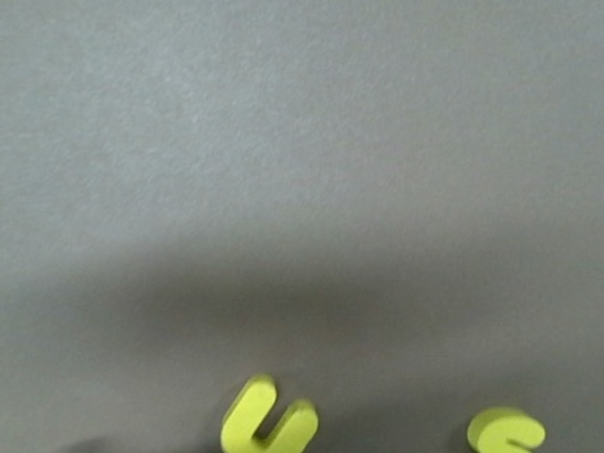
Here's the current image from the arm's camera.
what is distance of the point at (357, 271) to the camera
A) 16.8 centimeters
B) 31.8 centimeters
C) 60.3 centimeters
A) 16.8 centimeters
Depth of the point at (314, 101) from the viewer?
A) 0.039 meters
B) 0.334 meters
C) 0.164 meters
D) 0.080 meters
C) 0.164 meters
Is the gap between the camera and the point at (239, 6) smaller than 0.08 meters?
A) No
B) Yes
A) No
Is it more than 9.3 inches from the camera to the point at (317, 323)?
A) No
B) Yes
A) No
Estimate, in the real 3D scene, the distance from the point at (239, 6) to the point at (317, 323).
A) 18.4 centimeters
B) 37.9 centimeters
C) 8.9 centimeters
C) 8.9 centimeters
